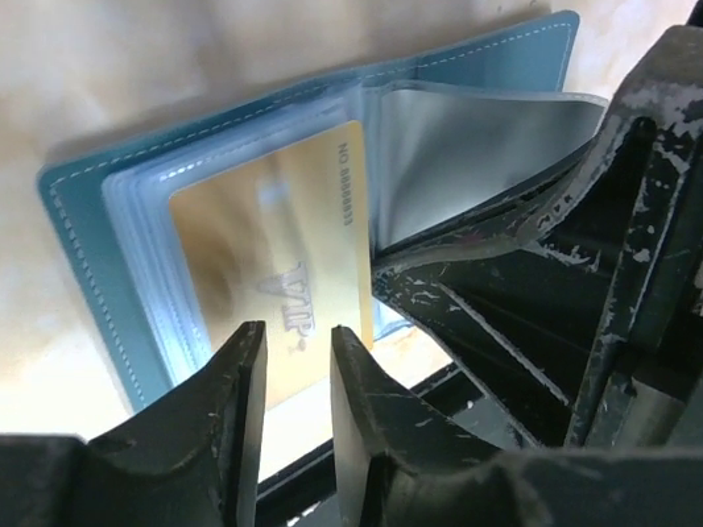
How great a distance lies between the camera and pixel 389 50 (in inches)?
6.14

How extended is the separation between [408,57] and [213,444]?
0.122 meters

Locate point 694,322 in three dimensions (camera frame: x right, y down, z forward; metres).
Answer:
(0.059, 0.010, 0.104)

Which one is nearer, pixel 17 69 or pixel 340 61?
pixel 17 69

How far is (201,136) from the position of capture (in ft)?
0.439

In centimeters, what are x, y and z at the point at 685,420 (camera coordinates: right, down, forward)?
(5.4, 2.6, 9.7)

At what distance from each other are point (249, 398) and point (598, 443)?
2.83 inches

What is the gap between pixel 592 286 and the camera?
0.405 feet

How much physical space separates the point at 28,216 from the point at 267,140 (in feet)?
0.192

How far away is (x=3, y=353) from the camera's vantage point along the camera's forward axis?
138 millimetres

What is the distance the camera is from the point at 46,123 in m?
0.117

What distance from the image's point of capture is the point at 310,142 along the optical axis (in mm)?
141

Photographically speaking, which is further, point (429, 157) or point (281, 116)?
point (429, 157)

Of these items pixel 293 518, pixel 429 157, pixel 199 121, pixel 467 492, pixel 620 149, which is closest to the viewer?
pixel 467 492

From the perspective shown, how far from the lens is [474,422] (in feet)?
0.964

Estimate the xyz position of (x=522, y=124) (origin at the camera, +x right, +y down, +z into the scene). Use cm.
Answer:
(4.8, -3.9, 16.6)

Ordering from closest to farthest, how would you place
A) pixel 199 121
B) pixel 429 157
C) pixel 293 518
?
pixel 199 121 < pixel 429 157 < pixel 293 518

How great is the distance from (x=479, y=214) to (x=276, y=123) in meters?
0.057

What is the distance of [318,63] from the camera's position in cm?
14.6

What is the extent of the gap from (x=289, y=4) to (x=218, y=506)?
11.1 cm

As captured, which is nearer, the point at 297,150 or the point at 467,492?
the point at 467,492

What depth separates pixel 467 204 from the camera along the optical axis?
181mm

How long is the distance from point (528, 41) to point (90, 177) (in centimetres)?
13.3
